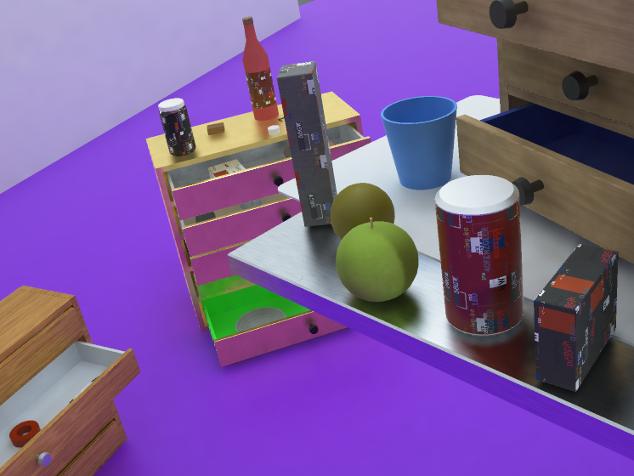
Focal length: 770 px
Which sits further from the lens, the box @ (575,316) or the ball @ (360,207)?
the ball
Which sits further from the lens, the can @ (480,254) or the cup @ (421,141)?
the cup
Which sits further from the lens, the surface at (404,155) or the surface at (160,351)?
the surface at (160,351)
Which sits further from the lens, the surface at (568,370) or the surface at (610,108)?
the surface at (610,108)
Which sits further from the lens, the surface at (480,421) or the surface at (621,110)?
the surface at (480,421)
